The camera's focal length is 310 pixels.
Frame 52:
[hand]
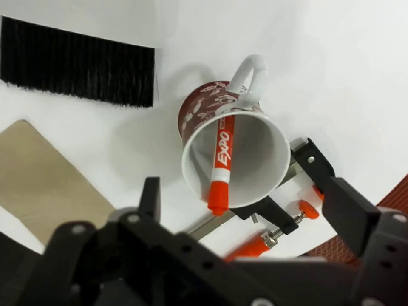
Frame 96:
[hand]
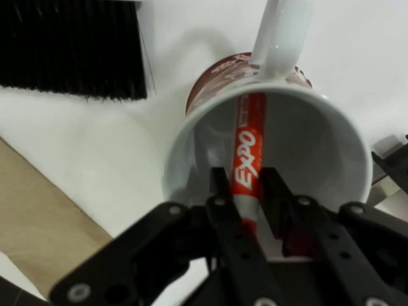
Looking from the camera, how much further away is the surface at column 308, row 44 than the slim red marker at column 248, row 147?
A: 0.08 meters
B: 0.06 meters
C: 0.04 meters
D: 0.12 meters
C
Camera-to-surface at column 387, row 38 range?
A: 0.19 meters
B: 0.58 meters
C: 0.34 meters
A
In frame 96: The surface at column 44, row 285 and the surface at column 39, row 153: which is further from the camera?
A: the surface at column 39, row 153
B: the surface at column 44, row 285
B
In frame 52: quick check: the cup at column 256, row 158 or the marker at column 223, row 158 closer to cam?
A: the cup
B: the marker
B
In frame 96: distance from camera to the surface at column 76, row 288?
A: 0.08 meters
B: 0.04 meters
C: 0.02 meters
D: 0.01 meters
A
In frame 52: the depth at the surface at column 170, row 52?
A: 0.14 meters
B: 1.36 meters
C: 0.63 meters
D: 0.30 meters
D
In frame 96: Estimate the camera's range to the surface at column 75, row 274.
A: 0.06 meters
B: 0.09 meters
B
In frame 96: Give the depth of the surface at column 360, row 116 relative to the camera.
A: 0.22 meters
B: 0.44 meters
A
